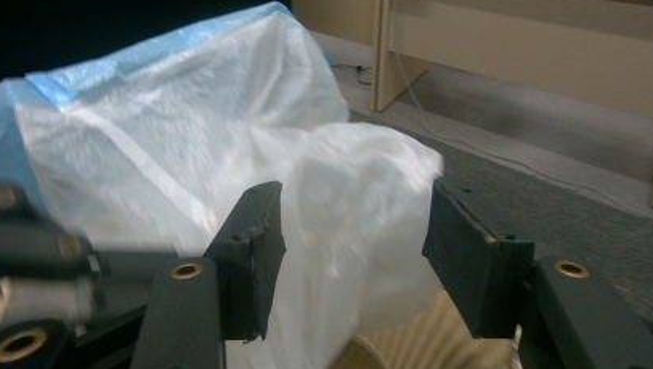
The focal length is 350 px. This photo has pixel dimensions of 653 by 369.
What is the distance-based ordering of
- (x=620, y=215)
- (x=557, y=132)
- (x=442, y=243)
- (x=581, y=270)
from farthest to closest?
(x=557, y=132) → (x=620, y=215) → (x=442, y=243) → (x=581, y=270)

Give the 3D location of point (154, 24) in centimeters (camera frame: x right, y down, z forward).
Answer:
(-54.7, -50.9, 109.6)

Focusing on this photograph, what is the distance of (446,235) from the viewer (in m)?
0.091

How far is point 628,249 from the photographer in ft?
3.824

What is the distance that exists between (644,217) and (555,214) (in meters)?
0.302

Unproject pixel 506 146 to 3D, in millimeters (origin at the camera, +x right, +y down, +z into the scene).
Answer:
(801, -168, 1554)

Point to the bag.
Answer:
(227, 124)

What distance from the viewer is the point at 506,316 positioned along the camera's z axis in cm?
7.6

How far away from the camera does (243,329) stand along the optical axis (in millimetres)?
75

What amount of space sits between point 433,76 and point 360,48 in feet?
1.751

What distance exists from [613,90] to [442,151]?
2.006 ft

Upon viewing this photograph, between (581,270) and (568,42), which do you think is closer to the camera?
(581,270)

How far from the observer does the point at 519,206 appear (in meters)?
1.311

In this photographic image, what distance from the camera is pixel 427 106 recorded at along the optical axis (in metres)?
1.788

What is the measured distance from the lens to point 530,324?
0.071 meters

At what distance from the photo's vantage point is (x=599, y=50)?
111.1 cm

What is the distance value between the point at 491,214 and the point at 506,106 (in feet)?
6.379

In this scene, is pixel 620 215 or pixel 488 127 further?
pixel 488 127
